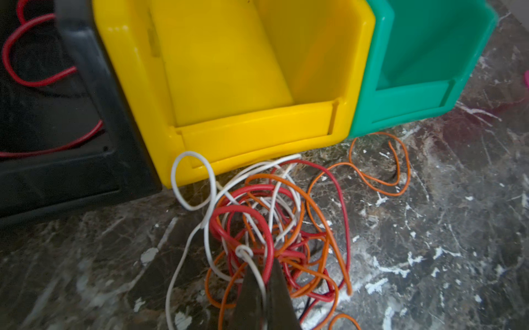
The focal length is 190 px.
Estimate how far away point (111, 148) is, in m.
0.08
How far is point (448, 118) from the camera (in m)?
0.21
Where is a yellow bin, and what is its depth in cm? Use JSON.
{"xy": [239, 76], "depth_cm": 15.9}
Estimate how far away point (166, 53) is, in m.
0.15
